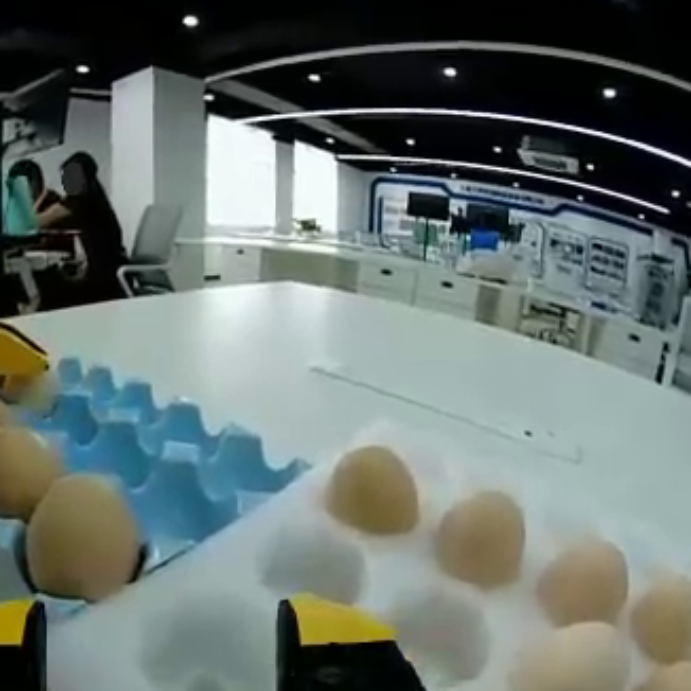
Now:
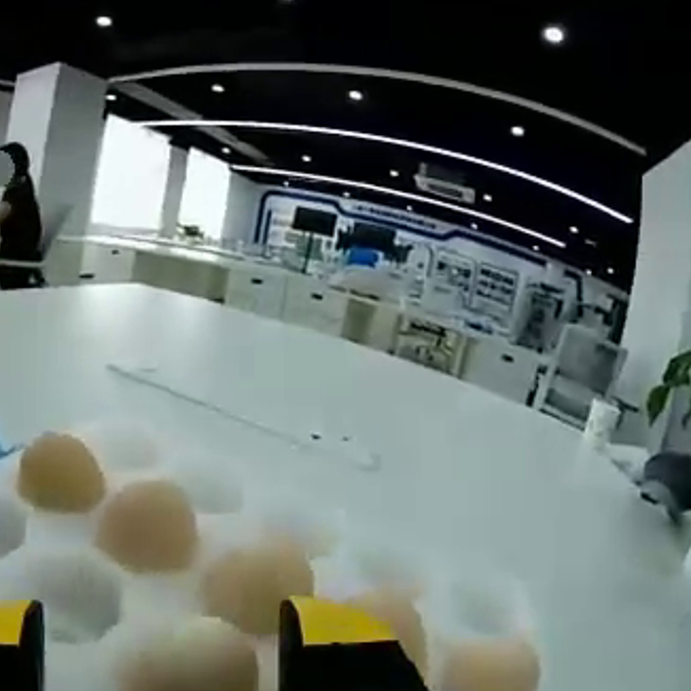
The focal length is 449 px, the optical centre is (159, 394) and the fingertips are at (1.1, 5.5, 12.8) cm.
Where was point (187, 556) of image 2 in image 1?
[519, 568]
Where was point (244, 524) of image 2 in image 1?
[539, 530]
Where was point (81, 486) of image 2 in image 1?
[405, 504]
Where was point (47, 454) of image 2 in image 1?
[367, 474]
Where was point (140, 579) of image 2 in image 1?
[491, 598]
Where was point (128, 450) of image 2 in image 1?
[421, 460]
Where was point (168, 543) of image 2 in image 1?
[511, 558]
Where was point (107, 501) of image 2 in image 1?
[432, 518]
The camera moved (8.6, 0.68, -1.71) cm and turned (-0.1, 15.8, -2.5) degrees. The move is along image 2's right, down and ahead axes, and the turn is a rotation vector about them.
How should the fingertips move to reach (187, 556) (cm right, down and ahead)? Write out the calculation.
In image 1: (519, 568)
Lens distortion: too large to triangulate
Depth ~ 17.0 cm
Right of the camera ~ 1.1 cm
Down from the camera ~ 6.4 cm
Offset = (right, down, depth) - fingertips = (1.1, 6.4, 17.0) - (1.1, 5.5, 12.8) = (0.0, 0.9, 4.2) cm
Between the fingers? no
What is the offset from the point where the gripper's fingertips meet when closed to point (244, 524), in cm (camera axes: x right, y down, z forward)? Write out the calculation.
In image 1: (539, 530)
Lens distortion: too large to triangulate
Depth ~ 20.3 cm
Right of the camera ~ 4.0 cm
Down from the camera ~ 6.2 cm
Offset = (right, down, depth) - fingertips = (4.0, 6.2, 20.3) - (1.1, 5.5, 12.8) = (2.9, 0.7, 7.5) cm
Between the fingers? no
